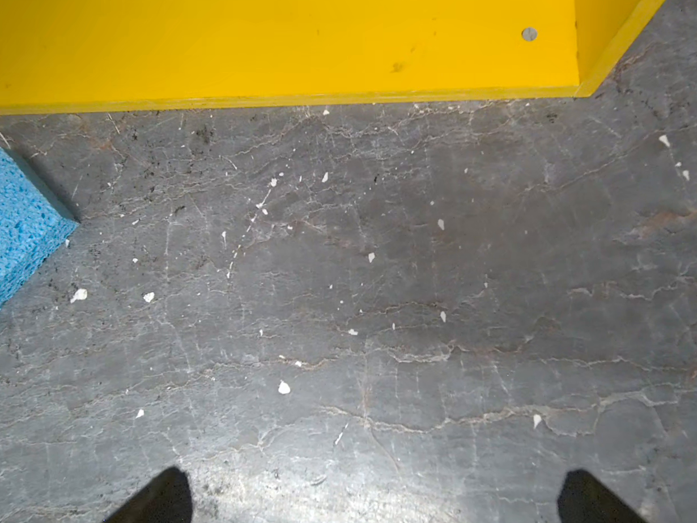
The blue sponge located at [2, 224] lies to the gripper's left.
Depth-wise, along the approach, the blue sponge located at [2, 224] lies in front of the fingers by 182 millimeters.
